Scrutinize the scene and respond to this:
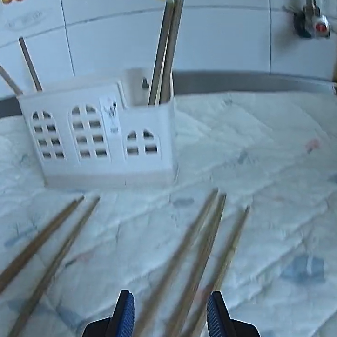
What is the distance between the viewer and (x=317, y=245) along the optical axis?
0.824ft

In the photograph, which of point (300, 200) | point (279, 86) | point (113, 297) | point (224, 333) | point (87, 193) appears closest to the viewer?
point (224, 333)

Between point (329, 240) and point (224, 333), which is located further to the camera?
point (329, 240)

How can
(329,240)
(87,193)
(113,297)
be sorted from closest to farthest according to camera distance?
(113,297)
(329,240)
(87,193)

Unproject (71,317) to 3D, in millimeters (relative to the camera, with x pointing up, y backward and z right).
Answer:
(-123, -209, -84)

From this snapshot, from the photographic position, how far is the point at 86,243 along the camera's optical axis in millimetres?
287

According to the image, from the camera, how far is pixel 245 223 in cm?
29.3

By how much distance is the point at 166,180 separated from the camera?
0.366 m

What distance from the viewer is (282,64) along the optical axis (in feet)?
1.385

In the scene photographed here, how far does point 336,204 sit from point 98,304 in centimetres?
29.2

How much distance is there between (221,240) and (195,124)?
0.237 meters

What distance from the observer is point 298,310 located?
194mm

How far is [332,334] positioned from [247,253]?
0.366ft

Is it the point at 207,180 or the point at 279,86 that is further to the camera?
the point at 279,86

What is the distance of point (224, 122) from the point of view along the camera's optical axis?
1.476 ft

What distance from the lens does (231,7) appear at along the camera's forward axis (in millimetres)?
393

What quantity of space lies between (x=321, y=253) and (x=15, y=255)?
325mm

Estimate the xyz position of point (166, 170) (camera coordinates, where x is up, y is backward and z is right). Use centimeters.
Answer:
(-0.3, -36.1, -0.2)

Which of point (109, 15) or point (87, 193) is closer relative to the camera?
point (87, 193)

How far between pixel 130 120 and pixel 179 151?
0.136 m

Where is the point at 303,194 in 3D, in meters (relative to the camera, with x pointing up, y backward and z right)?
(-0.026, -0.330, 0.168)

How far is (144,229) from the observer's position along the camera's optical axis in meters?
0.299

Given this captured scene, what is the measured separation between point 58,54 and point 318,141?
472mm
